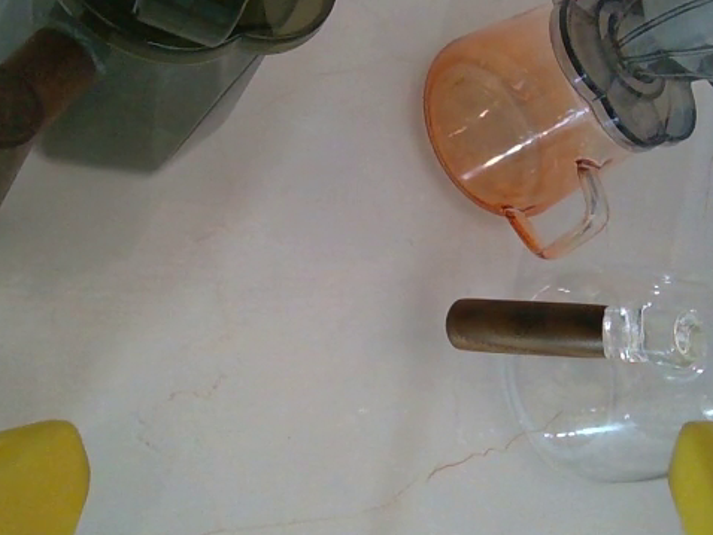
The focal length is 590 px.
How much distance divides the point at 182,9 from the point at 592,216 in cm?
20.8

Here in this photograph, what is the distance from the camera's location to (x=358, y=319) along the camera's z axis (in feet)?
0.853

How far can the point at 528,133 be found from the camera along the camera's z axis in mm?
259

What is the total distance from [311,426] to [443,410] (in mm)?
68

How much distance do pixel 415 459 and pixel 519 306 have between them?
3.34 inches

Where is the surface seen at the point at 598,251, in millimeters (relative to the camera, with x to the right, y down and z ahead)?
(149, -10, 356)

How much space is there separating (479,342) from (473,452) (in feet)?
0.234

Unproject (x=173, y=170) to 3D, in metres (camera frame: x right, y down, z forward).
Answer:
(-0.071, -0.038, 0.229)

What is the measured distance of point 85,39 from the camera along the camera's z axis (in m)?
0.140

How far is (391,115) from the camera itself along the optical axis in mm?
290

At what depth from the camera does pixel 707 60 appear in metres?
0.207

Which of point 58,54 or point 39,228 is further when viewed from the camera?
point 39,228

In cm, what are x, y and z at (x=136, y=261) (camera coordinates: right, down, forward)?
(-8.0, -0.2, 21.6)

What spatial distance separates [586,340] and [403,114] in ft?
0.478

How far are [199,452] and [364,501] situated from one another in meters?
0.074

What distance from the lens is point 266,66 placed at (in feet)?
0.848

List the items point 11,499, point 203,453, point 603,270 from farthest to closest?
1. point 603,270
2. point 203,453
3. point 11,499

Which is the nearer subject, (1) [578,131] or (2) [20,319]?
(2) [20,319]

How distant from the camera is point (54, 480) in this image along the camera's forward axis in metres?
0.089

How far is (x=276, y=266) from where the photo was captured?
24.5 centimetres

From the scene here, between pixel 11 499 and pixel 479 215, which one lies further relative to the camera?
pixel 479 215

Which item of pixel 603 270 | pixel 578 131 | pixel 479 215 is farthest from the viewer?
pixel 603 270

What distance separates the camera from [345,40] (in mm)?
284
